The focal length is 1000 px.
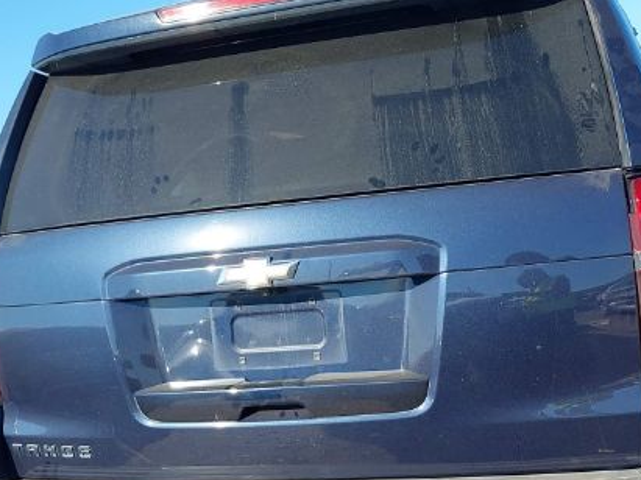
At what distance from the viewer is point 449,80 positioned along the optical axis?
276 cm

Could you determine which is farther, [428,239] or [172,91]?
[172,91]

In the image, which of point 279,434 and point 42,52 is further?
point 42,52

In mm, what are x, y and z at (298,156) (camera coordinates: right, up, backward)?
(-61, 236, -2857)

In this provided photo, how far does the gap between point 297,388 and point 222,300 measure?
1.07 ft

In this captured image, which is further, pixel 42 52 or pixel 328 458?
pixel 42 52

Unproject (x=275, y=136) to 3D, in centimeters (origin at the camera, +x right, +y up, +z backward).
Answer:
(-13, 30, -291)

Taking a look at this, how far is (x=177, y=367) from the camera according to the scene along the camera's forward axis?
9.26ft

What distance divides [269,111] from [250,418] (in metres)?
0.89

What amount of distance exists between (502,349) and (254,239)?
2.43ft

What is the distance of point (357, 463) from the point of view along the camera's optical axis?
267cm

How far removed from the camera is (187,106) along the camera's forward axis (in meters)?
3.02

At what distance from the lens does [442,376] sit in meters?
2.57

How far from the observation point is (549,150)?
8.64 feet

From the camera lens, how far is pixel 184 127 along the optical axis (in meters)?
3.01

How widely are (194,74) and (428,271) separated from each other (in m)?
0.99

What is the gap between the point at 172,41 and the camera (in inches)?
118

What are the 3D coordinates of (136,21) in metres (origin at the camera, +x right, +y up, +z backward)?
(-0.54, 0.65, -3.01)

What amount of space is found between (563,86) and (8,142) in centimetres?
177

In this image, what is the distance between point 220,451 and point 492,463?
0.77 meters

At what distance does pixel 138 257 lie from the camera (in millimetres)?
2874
